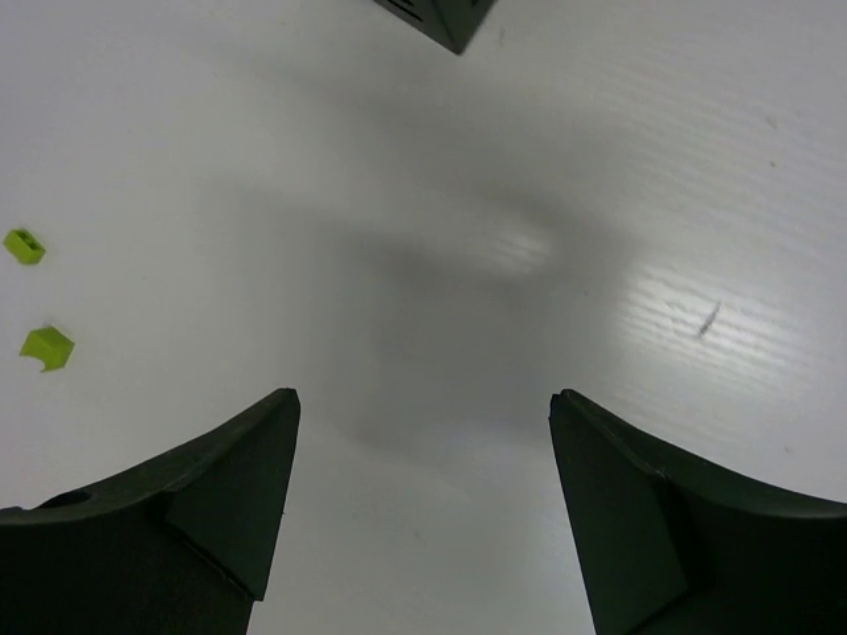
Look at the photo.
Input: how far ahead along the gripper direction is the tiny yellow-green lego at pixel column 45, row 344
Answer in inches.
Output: Approx. 3.2 in.
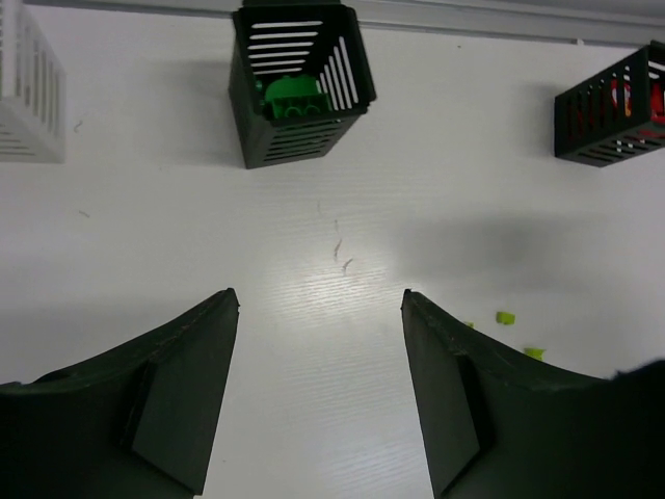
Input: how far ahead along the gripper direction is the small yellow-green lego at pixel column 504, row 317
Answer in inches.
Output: Approx. 5.1 in.
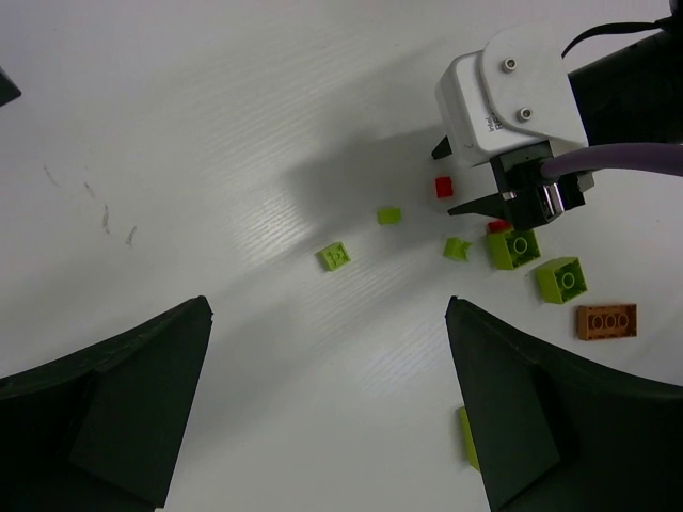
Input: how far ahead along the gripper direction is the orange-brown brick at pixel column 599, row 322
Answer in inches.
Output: Approx. 4.6 in.
